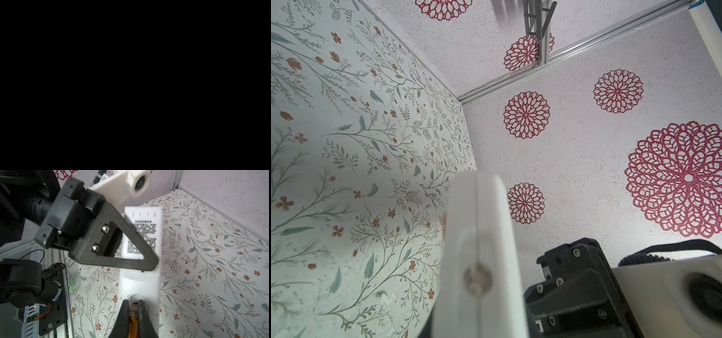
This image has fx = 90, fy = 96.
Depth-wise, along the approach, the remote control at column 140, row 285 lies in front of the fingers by 0.015 metres.
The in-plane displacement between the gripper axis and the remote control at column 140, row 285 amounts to 0.008 metres to the right and 0.010 metres up.
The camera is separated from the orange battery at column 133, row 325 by 0.082 metres.
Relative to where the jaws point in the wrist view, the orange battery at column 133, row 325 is 0.003 metres down.
